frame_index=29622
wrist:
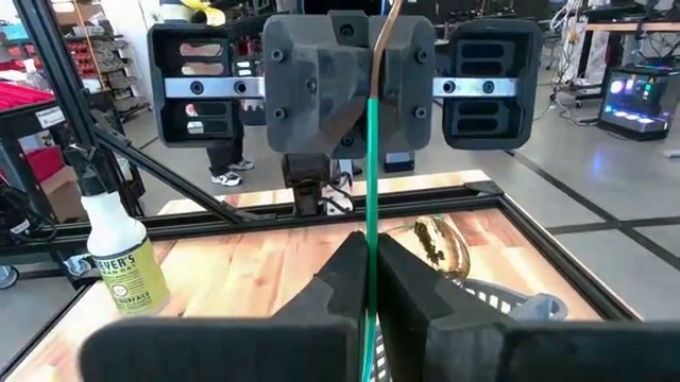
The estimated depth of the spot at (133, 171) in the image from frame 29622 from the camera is 88.4 inches.
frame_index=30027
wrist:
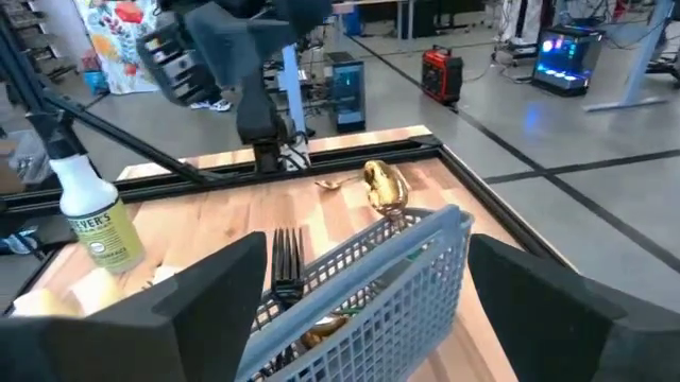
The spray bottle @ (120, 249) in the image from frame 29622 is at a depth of 17.1 inches.
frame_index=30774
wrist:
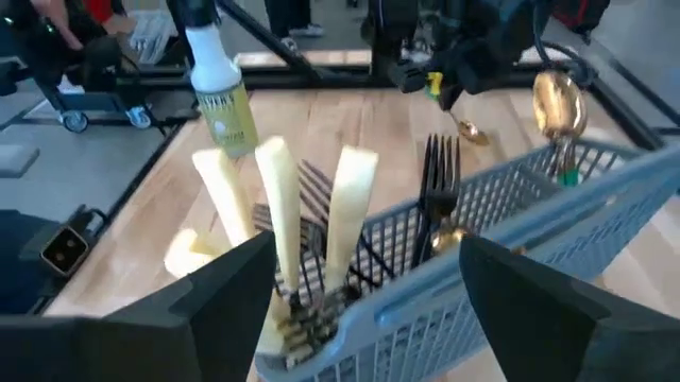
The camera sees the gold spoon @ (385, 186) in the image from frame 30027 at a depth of 15.2 inches.
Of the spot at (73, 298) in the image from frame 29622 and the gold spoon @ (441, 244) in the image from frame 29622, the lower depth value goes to the gold spoon @ (441, 244) in the image from frame 29622.
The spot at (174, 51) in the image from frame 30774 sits 83.0 inches from the camera.
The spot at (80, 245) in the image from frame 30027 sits 22.7 inches from the camera.
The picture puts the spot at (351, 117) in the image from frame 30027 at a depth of 106.5 inches.
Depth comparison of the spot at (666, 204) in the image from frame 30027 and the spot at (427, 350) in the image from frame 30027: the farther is the spot at (666, 204) in the image from frame 30027.
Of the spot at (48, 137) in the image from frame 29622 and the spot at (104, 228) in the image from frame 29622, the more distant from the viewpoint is the spot at (48, 137) in the image from frame 29622.
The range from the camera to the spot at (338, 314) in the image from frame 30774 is 6.8 inches.
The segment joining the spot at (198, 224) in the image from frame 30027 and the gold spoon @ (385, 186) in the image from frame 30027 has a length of 14.9 inches.
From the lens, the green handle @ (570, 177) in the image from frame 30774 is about 12.2 inches away.
